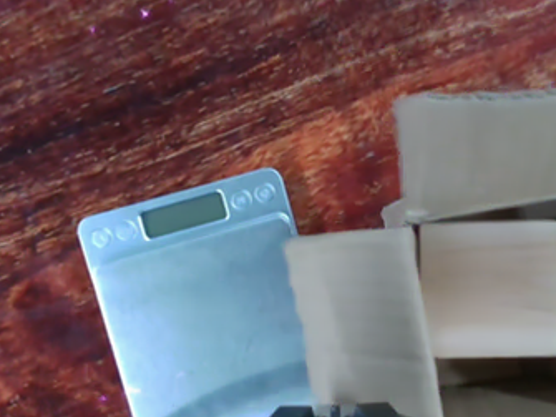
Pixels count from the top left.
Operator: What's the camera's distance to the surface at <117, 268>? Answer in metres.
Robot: It's roughly 0.383 m from the lens.
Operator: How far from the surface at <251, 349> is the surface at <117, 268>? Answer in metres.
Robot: About 0.079 m.
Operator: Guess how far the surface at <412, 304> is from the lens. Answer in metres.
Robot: Looks like 0.243 m.
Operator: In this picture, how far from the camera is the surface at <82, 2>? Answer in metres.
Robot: Approximately 0.392 m.
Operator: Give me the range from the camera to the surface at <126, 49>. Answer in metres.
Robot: The camera is 0.392 m from the surface at <126, 49>.
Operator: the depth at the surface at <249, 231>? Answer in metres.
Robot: 0.380 m.
